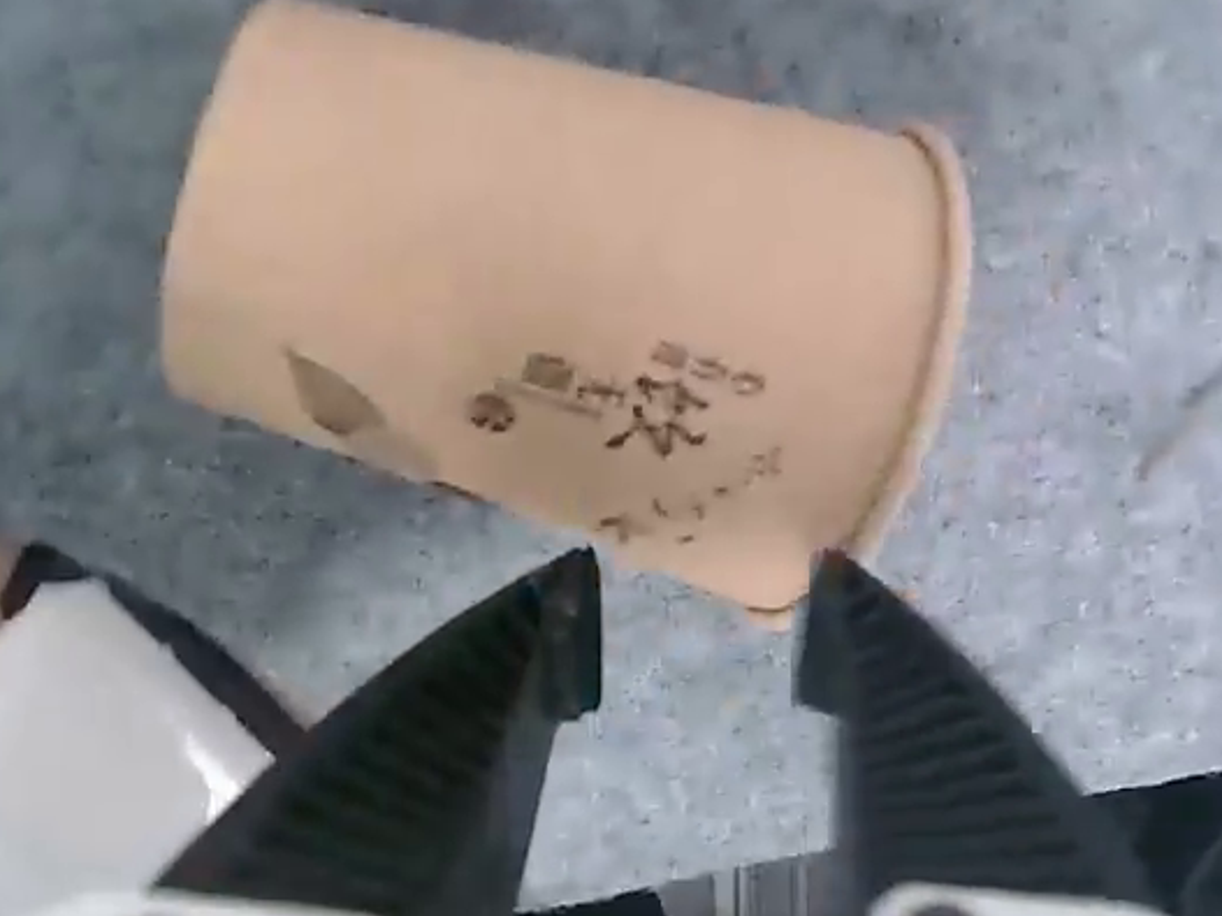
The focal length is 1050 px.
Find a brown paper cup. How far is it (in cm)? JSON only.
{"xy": [638, 311], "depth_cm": 12.1}
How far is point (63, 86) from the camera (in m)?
0.147
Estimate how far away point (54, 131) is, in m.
0.149
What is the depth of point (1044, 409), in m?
0.212
